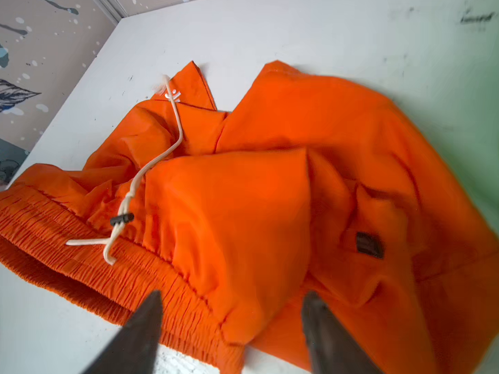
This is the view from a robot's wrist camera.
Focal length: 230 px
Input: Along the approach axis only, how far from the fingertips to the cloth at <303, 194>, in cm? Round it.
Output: 10 cm
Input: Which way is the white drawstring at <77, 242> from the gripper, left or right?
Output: Left
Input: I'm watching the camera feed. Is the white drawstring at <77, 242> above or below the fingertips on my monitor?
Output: Above
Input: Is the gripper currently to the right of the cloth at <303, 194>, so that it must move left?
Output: No
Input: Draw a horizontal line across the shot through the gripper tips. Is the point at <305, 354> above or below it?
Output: Below
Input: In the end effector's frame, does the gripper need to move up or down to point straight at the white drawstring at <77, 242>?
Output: Down
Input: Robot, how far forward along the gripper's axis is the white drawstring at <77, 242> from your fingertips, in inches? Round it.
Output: 4 in
